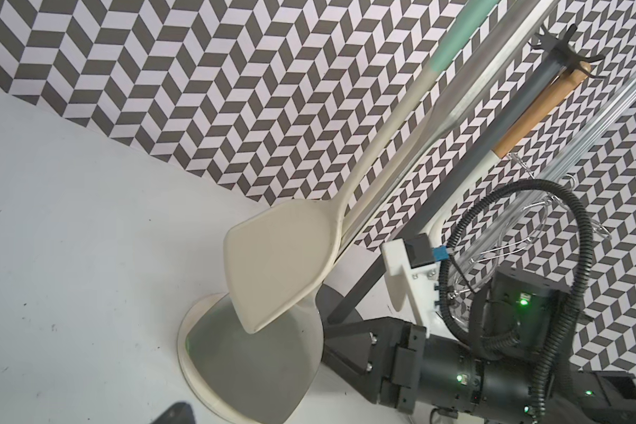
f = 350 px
> How should I move, left or right, to get my gripper in line with the greyish spatula at pixel <248, 362>?
(1) left (2) right
1
> how far away is the greyish spatula at pixel <248, 362> from the camera in this shot
(1) 0.526 meters (2) 0.288 meters
2
